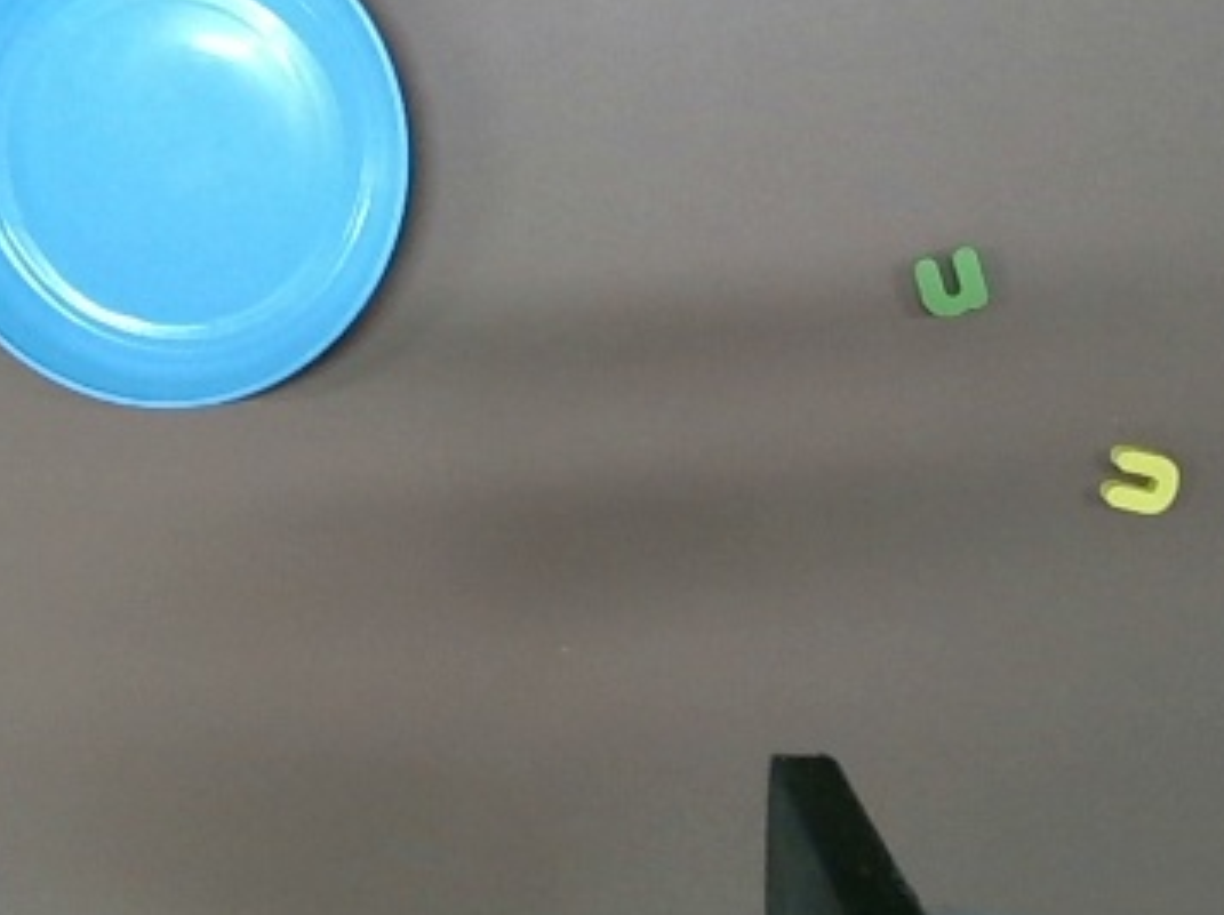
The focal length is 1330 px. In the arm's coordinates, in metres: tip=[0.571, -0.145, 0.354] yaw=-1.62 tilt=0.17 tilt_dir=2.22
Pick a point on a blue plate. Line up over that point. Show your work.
Blue plate: at (152, 111)
Spot straight below the gripper: (557, 259)
Offset right in the image ≈ -0.157 m
Offset up in the image ≈ 0.059 m
Image right, in the arm's axes = (cos(yaw), sin(yaw)) = (cos(-1.62), sin(-1.62)) = (-0.049, -0.999)
Image up, in the arm's axes = (-sin(yaw), cos(yaw)) = (0.999, -0.049)
Move = offset right × image right + offset up × image up = -0.157 × (-0.049, -0.999) + 0.059 × (0.999, -0.049) = (0.067, 0.154) m
New position = tip + move = (0.571, -0.145) + (0.067, 0.154) = (0.638, 0.009) m
Length of the move = √(0.067² + 0.154²) = 0.168 m
Lined up before moving (within 0.02 m)? 0.168 ≥ 0.02, so no
